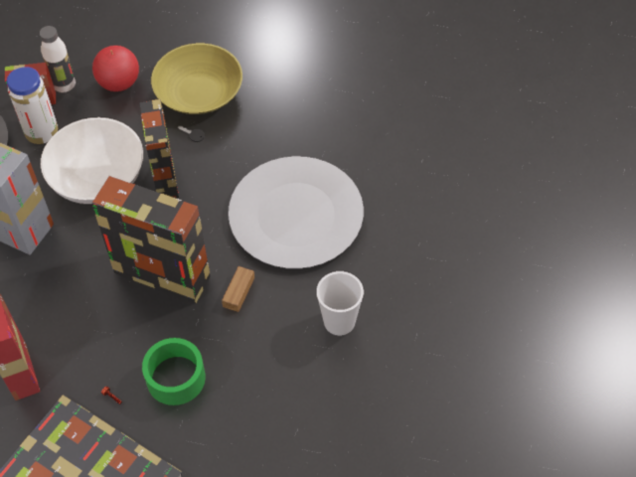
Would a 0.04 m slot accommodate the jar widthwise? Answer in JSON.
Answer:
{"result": false}
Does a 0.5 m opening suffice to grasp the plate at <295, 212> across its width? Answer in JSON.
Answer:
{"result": true}
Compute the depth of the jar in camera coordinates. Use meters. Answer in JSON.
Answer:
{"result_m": 1.90}
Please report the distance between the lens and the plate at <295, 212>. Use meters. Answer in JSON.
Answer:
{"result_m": 1.91}
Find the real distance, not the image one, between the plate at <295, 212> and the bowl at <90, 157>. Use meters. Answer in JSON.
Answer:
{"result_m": 0.39}
